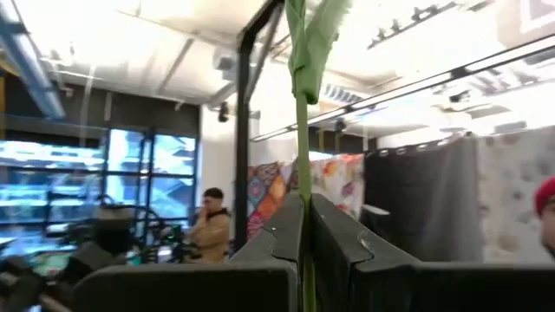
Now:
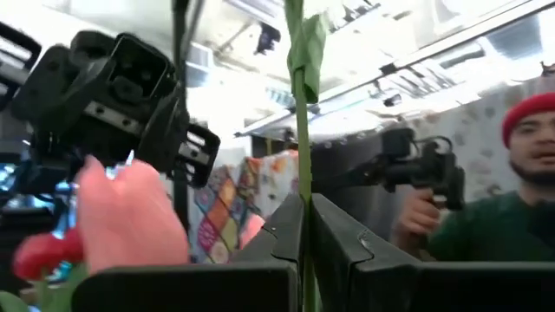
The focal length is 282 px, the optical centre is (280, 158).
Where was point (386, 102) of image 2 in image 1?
[451, 99]
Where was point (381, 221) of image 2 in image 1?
[437, 242]
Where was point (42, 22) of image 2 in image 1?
[117, 26]
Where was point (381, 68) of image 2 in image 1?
[449, 71]
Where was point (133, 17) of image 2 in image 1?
[195, 17]
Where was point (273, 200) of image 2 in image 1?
hidden
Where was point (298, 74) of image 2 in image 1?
moved
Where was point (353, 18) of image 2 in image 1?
[422, 18]
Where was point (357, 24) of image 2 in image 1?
[428, 23]
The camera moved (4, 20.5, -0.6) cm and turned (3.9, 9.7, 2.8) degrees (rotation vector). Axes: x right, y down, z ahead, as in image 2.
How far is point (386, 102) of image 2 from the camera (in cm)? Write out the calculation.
Match in image 1: (451, 99)
Lens distortion: small
With the camera's turn undone = (451, 99) rotated by (-3.9, -9.7, -2.8) degrees = (387, 116)
Disparity in y = 116 - 102 = 14 px
Pixels from centre = 116 - 158 = -42 px
Depth = (focal length * move down - pixels from centre * move ahead) / disparity = (282 * 20.5 - (-42) * (-0.6)) / 14 = (5781 - 25.2) / 14 = 5755.8 / 14 = 411.1 cm
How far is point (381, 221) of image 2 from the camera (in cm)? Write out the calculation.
Match in image 1: (437, 242)
Lens distortion: small
With the camera's turn undone = (437, 242) rotated by (-3.9, -9.7, -2.8) degrees = (386, 250)
Disparity in y = 250 - 221 = 29 px
Pixels from centre = 250 - 158 = 92 px
Depth = (focal length * move down - pixels from centre * move ahead) / disparity = (282 * 20.5 - 92 * (-0.6)) / 29 = (5781 - (-55.2)) / 29 = 5836.2 / 29 = 201.2 cm
